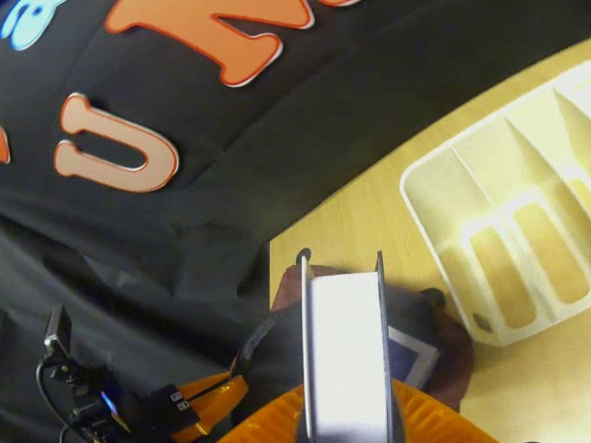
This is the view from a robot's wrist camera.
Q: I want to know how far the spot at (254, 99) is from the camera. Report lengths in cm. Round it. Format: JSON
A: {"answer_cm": 50}
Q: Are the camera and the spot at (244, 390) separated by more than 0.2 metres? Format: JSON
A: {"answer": true}
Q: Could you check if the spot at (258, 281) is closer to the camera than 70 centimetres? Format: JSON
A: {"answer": false}
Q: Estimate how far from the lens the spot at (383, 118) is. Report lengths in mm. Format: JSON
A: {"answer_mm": 572}
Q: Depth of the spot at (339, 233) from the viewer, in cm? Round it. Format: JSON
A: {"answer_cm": 72}
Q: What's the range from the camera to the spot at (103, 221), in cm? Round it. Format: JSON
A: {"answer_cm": 69}
